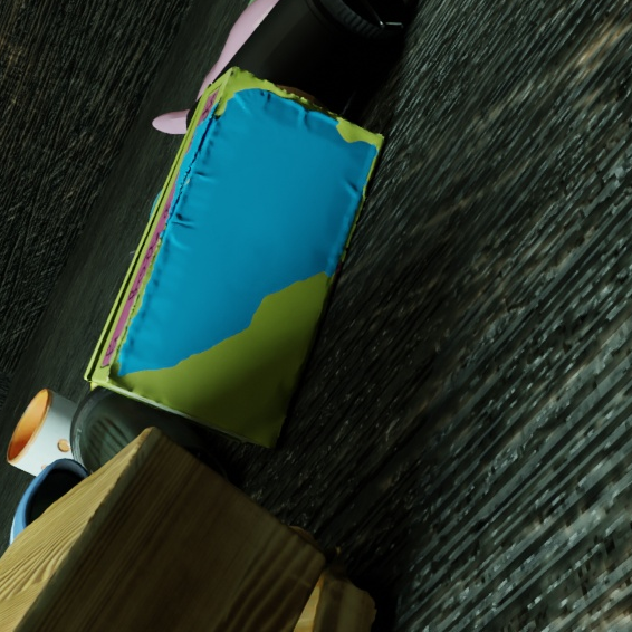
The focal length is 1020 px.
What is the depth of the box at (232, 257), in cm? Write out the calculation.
Edge pixels: (297, 94), (179, 416)
Actual size ≈ 22.4 cm
Size in the image = √((297 - 179)² + (416 - 94)²) = 343 px
Distance from the camera = focal length · actual size / size in the image = 1020 · 22.4 / 343 = 66.6 cm
